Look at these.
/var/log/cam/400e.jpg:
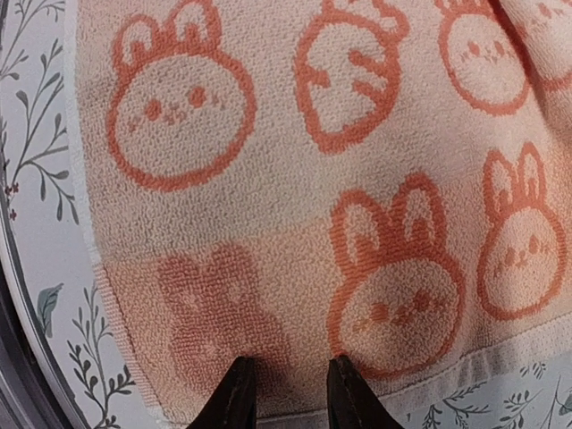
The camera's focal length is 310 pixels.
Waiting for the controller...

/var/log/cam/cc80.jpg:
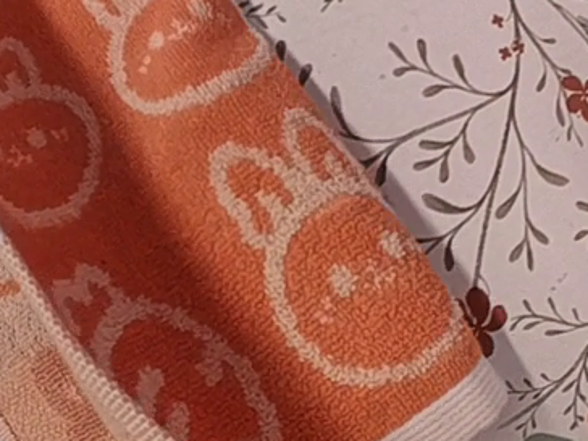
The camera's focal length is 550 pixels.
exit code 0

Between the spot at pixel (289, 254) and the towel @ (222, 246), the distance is 1.7 centimetres.
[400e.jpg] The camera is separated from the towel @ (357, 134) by 8.9 centimetres.
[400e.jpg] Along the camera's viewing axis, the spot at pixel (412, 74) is 8.8 centimetres out.
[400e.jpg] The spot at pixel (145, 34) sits 8.4 centimetres from the camera.
